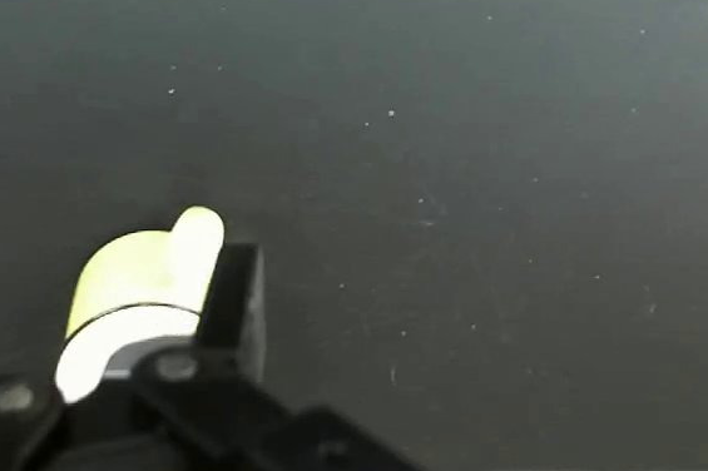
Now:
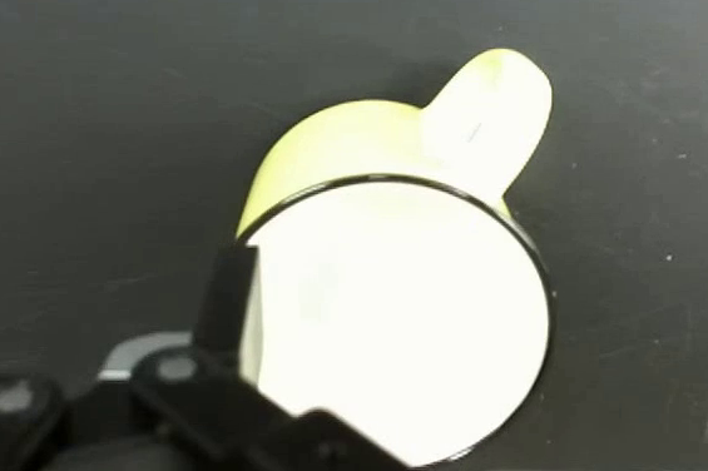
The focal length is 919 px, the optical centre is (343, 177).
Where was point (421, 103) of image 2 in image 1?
[170, 225]
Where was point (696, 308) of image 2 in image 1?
[365, 310]
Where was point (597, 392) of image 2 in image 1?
[319, 367]
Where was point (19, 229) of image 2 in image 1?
out of view
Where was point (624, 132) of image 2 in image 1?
[295, 221]
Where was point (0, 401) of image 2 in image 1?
on the gripper
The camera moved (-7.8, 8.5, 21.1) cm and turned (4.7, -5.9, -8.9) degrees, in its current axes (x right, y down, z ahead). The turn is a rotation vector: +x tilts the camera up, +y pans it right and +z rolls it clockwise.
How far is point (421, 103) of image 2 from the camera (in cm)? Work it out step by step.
Same point in image 1: (170, 225)
Lens distortion: small
With the camera's turn undone = (170, 225) rotated by (-4.7, 5.9, 8.9) degrees = (254, 280)
Disparity in y = 280 - 103 = 177 px
Pixels from centre = 280 - 177 = 103 px
Depth = (focal length * move down - pixels from centre * move ahead) / disparity = (919 * 8.5 - 103 * 21.1) / 177 = (7811.5 - 2173.3) / 177 = 5638.2 / 177 = 31.9 cm
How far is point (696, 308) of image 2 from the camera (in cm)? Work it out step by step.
Same point in image 1: (365, 310)
Lens distortion: small
With the camera's turn undone = (365, 310) rotated by (-4.7, 5.9, 8.9) degrees = (434, 398)
Disparity in x = 434 - 696 = -262 px
Pixels from centre = 434 - 343 = 91 px
Depth = (focal length * move right - pixels from centre * move ahead) / disparity = (919 * (-7.8) - 91 * 21.1) / (-262) = (-7168.2 - 1920.1) / (-262) = -9088.3 / (-262) = 34.7 cm
